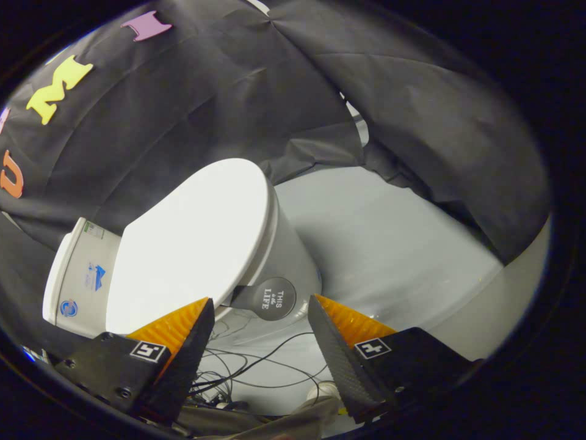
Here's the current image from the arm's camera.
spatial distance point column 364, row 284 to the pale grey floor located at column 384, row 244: 13.4 cm
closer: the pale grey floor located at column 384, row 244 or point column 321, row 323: point column 321, row 323
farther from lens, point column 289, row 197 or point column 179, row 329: point column 289, row 197
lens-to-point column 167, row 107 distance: 44.5 cm
